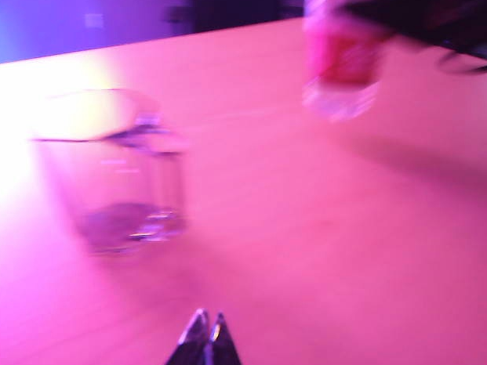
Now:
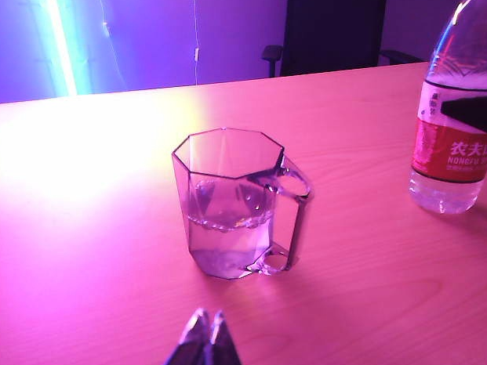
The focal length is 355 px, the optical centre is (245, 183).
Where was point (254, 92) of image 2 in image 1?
[148, 53]
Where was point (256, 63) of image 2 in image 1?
[157, 25]
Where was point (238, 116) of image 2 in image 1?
[130, 80]
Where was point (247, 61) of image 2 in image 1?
[149, 23]
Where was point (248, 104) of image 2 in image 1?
[141, 66]
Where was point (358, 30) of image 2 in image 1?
out of view
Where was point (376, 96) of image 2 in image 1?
[273, 50]
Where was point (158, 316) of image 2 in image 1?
[37, 303]
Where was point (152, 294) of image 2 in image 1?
[30, 281]
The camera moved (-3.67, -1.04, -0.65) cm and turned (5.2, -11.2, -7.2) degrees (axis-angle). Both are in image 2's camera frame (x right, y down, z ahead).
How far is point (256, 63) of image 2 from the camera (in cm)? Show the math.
Same point in image 1: (157, 25)
Lens distortion: small
With the camera's turn undone = (157, 25) rotated by (-5.2, 11.2, 7.2) degrees = (247, 60)
Disparity in x = 247 - 256 = -9 px, too small to triangulate
Depth ~ 195.4 cm
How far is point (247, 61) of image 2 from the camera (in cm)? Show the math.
Same point in image 1: (149, 23)
Lens distortion: small
With the camera's turn undone = (149, 23) rotated by (-5.2, 11.2, 7.2) degrees = (240, 58)
Disparity in x = 240 - 247 = -7 px, too small to triangulate
Depth ~ 192.8 cm
